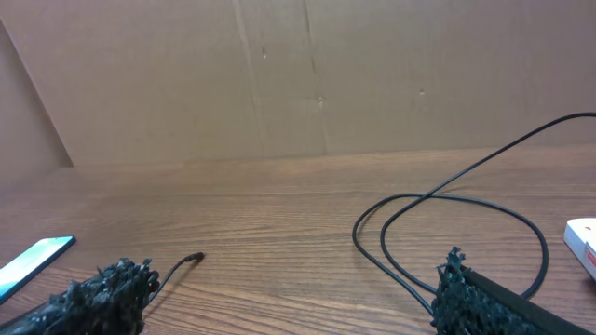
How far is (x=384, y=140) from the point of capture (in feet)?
1.994

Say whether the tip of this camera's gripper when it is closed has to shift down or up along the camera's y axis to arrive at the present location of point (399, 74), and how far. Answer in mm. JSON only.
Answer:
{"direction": "up", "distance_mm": 201}

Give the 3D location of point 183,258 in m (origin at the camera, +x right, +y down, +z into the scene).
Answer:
(-0.157, 0.129, 0.424)

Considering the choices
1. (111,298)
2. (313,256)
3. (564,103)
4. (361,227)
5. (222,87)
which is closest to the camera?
(111,298)

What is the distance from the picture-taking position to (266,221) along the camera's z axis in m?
0.470

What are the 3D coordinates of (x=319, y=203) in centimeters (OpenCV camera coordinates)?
(3.9, 6.0, 48.7)

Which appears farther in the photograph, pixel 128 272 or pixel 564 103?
pixel 564 103

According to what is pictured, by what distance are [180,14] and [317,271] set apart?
1.902 ft

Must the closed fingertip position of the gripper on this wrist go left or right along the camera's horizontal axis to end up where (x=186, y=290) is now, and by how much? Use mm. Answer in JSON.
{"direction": "left", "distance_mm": 132}

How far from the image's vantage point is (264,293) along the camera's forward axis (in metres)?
0.338

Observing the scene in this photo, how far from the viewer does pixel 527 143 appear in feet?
1.739

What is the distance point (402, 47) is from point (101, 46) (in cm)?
68.5

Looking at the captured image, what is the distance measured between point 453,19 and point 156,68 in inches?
24.16

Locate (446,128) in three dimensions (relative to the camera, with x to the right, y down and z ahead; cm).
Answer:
(28.3, -7.0, 56.3)

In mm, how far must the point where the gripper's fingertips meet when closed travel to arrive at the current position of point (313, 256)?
295

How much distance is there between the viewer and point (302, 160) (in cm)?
65.7

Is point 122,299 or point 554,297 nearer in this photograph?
point 122,299

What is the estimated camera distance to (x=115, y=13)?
66.8cm

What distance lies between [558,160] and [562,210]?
0.146 metres

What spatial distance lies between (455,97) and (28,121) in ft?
3.669

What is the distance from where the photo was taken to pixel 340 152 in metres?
0.648

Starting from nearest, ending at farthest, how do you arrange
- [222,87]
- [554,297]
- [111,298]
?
[111,298]
[554,297]
[222,87]

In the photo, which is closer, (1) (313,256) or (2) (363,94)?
(1) (313,256)

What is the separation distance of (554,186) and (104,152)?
101.8 cm

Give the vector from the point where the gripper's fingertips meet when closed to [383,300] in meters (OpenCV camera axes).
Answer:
(0.088, 0.100, 0.207)

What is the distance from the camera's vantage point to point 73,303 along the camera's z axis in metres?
0.065

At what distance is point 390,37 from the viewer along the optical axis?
527 millimetres
